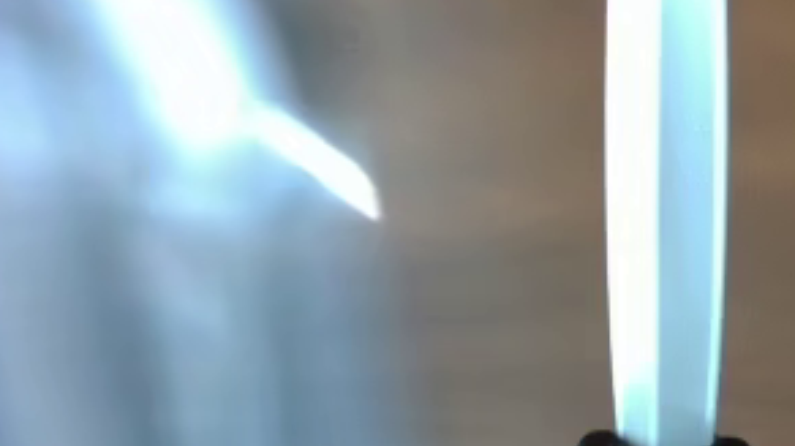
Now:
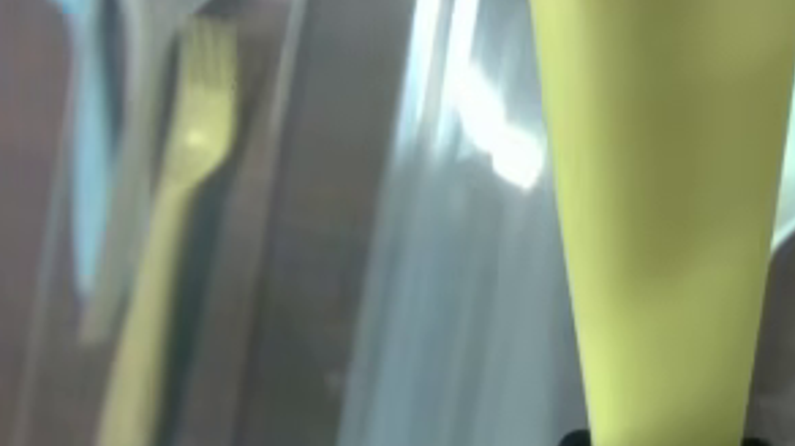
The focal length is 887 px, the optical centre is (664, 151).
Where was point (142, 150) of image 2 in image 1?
out of view
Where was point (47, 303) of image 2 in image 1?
out of view
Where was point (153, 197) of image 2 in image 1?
out of view
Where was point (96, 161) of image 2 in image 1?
out of view
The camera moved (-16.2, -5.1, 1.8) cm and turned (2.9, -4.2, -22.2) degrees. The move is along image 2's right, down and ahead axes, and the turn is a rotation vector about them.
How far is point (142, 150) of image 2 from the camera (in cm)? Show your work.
Same point in image 1: out of view, so can't triangulate
Depth by eye ≈ 30.0 cm
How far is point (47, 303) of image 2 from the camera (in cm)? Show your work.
Same point in image 1: out of view, so can't triangulate
Depth by eye ≈ 31.3 cm
